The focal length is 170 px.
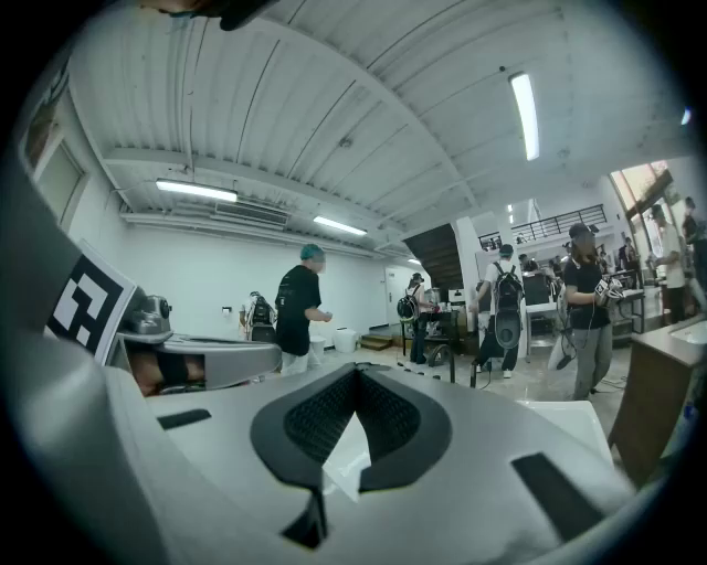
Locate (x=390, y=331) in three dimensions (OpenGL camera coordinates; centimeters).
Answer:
(103.6, -142.5, -450.4)

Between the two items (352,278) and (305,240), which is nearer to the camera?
(305,240)

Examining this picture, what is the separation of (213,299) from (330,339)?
8.681 ft

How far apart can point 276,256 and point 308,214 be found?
118.1 cm

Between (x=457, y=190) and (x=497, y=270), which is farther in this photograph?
(x=457, y=190)

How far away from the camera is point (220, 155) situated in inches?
55.18

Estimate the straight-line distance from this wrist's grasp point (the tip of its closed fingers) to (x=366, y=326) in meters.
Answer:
4.71

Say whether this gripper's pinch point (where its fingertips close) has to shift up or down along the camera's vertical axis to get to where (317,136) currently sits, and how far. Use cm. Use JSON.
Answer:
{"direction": "up", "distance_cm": 161.8}

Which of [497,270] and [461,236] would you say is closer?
[497,270]

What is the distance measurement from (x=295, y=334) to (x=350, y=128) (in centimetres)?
201.6

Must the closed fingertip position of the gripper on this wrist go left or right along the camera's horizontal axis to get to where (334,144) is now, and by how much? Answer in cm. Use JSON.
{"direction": "left", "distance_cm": 21.1}

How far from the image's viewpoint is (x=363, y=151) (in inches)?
67.54

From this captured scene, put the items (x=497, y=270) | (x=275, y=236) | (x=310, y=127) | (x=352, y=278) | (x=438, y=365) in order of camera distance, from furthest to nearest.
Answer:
(x=352, y=278)
(x=275, y=236)
(x=438, y=365)
(x=497, y=270)
(x=310, y=127)

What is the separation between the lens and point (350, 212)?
276.1cm

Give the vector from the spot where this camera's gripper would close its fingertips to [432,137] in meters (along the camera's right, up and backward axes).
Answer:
(0.824, 1.539, -1.211)

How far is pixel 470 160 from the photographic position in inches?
67.14

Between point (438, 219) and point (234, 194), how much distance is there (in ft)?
11.41

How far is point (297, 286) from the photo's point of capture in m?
1.10

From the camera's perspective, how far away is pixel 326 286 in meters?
4.05

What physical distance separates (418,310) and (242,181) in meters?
3.29

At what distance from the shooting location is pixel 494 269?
66.43 inches

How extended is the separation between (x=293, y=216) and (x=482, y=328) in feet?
12.31

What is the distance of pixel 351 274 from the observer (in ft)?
15.10

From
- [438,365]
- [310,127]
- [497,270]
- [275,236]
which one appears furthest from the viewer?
[275,236]

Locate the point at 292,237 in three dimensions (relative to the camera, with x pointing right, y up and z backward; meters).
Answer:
(-1.227, 0.862, -3.187)

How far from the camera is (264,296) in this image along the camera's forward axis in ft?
10.28

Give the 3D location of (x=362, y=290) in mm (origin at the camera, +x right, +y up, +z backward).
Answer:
(271, -289, -4768)
